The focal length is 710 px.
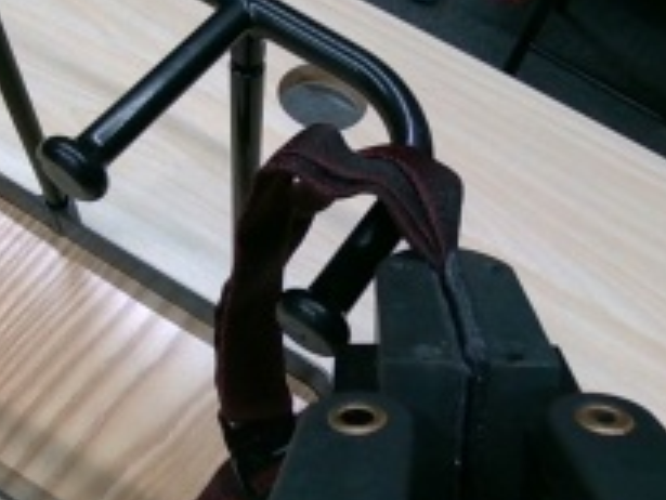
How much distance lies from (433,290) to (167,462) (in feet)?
0.68

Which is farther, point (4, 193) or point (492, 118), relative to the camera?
point (492, 118)

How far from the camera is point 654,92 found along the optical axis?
1.33 metres

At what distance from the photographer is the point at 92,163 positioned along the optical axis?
11.8 centimetres

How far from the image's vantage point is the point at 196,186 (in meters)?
0.35

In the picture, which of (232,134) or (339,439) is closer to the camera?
(339,439)

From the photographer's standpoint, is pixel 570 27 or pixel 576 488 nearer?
pixel 576 488

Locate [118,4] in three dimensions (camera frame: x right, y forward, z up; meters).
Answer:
(-0.117, 0.399, 0.135)

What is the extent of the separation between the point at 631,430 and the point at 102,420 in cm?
24.3

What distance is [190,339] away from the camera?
0.973ft

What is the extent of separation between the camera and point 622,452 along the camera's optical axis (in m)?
0.06

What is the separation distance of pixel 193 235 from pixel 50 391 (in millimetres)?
93

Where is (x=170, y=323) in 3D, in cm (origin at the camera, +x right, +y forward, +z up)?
(-6.7, 29.9, -3.1)

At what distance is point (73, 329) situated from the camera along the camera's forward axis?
291mm

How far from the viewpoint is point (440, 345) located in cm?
8.2

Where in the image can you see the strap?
[339,173]

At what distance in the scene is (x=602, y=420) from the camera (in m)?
0.07

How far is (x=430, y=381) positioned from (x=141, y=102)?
0.250 ft
